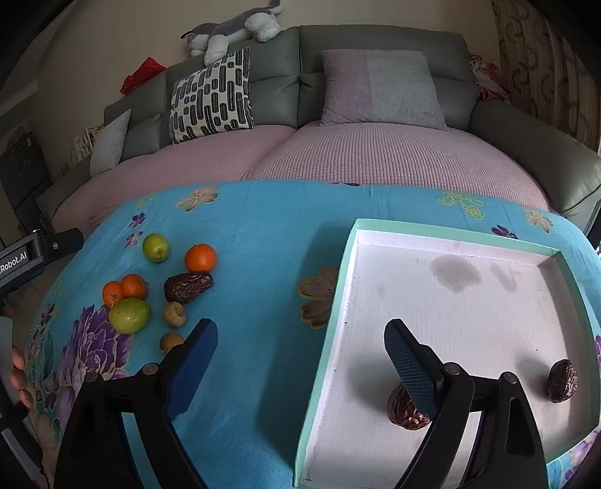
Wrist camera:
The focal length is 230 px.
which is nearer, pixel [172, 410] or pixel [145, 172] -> Pixel [172, 410], it seems.
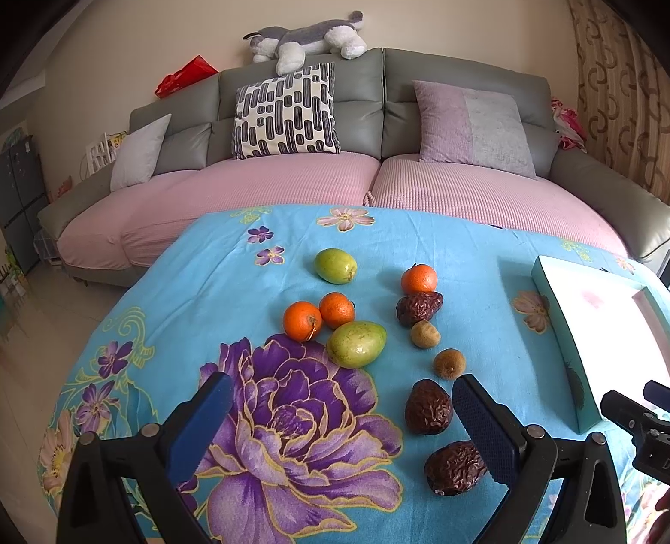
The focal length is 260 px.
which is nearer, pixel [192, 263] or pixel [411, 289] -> Pixel [411, 289], it seems.
